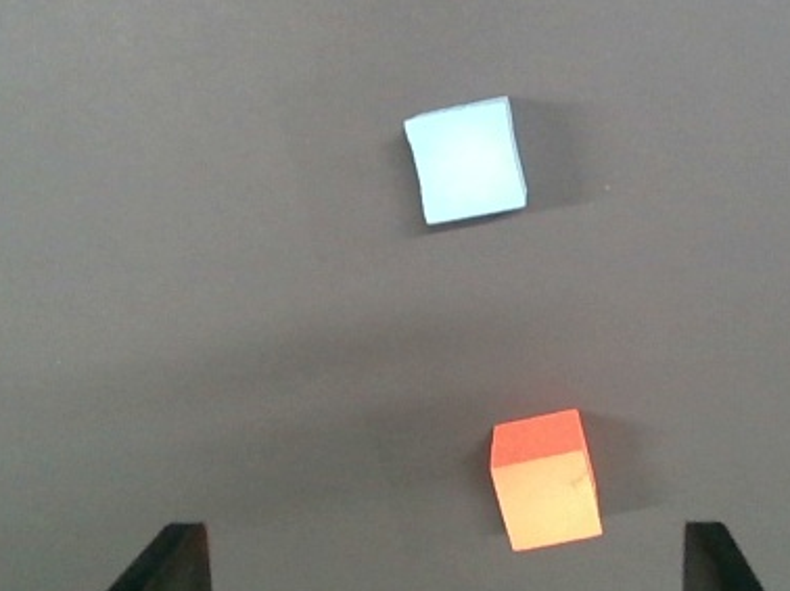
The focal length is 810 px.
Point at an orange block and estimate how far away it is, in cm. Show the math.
Location: (542, 456)
Endpoints: (531, 417), (557, 544)
Size in pixels = sqrt((557 - 531)^2 + (544 - 417)^2) = 130 px
Actual size ≈ 8.5 cm
Depth = focal length * actual size / size in pixels = 810 * 8.5 / 130 = 53.0 cm
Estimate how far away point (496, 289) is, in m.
0.546
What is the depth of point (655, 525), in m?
0.586
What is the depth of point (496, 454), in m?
0.528
